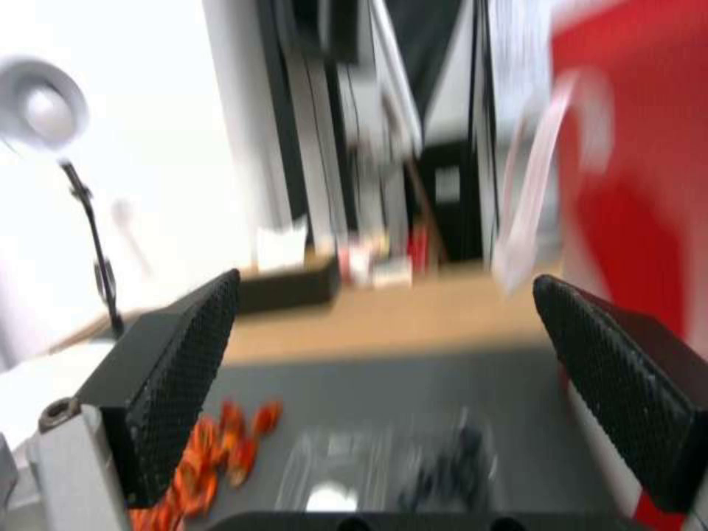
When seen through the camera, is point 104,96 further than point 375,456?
Yes

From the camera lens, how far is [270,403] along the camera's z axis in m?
0.453

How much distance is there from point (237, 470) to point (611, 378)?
0.382 metres

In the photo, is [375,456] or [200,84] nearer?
[375,456]

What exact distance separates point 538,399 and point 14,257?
132.3cm

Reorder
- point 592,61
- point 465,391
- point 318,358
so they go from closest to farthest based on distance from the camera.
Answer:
1. point 592,61
2. point 465,391
3. point 318,358

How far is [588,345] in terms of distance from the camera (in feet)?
0.304

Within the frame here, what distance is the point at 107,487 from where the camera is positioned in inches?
2.38

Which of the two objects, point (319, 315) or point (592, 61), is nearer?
point (592, 61)

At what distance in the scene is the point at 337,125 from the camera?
130.5 cm

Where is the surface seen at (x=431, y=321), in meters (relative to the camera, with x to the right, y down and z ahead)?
(0.125, 0.064, 0.573)

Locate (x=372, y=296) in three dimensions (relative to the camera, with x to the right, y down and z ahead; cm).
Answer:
(3.6, 4.2, 69.5)

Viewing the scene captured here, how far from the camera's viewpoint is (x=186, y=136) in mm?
791

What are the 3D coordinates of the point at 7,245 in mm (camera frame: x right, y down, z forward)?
(-975, -50, 990)

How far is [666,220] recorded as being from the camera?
176 millimetres

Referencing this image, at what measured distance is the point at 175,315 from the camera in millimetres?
93

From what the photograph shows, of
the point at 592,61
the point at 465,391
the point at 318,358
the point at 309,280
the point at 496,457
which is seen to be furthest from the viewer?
the point at 309,280

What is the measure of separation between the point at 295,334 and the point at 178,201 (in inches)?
16.60

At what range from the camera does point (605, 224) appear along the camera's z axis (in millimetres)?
226

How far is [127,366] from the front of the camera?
77 mm

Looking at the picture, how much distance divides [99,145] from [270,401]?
27.98 inches

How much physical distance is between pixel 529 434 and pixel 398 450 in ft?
0.436

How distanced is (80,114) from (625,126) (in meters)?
0.710
